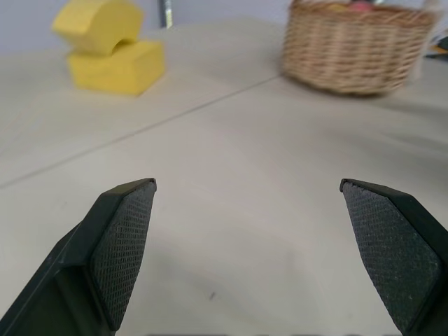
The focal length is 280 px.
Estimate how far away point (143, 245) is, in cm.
9.2
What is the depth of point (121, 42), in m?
0.40
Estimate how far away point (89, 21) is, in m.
0.34
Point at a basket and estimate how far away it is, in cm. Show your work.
Location: (357, 53)
Opposite edges: (283, 48), (428, 48)
Span in pixels = 428 - 283 = 145 px
True span: about 19.6 cm
Depth = focal length * true span / span in pixels = 280 * 19.6 / 145 = 37.8 cm
